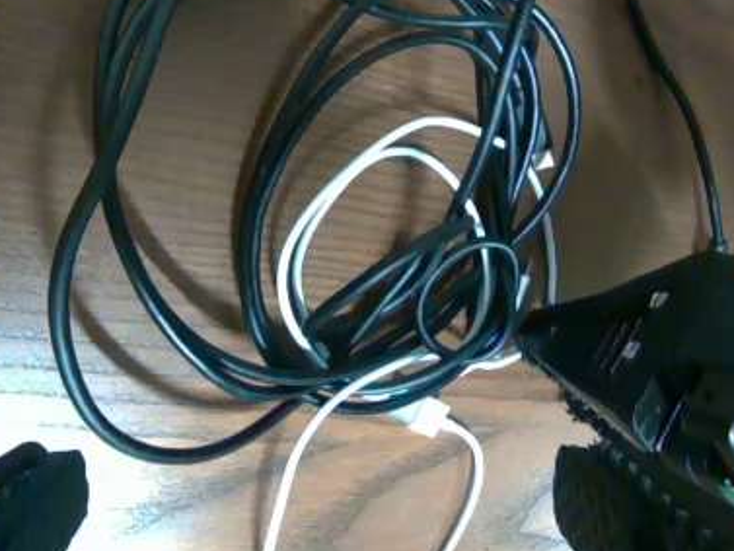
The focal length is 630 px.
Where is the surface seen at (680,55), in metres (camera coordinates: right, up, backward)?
(0.150, 0.106, -0.310)

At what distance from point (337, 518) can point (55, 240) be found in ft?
0.456

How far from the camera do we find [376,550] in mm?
243

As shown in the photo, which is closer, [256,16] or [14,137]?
[14,137]

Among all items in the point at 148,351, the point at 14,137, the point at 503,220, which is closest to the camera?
the point at 14,137

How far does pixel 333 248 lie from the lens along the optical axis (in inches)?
8.57

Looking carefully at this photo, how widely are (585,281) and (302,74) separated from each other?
162 millimetres

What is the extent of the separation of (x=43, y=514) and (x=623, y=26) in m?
0.294

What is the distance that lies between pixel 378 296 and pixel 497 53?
10.2 centimetres

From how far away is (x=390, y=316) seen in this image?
0.229 metres

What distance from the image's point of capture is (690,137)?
0.321 meters

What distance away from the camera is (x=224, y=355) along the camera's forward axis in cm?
19.6

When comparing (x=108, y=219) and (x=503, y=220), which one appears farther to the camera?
(x=503, y=220)

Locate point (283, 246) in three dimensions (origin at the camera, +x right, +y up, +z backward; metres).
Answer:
(-0.028, 0.010, -0.207)

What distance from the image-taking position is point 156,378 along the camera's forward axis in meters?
0.189

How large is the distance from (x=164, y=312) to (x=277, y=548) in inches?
3.78

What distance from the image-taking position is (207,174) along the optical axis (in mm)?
190

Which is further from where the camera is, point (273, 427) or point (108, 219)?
point (273, 427)

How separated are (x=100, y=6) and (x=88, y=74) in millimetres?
19

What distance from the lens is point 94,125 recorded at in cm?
17.1

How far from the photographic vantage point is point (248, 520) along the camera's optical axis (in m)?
0.212

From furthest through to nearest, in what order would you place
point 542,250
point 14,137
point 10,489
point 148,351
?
1. point 542,250
2. point 148,351
3. point 14,137
4. point 10,489

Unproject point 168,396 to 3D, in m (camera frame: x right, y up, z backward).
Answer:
(-0.062, -0.037, -0.192)
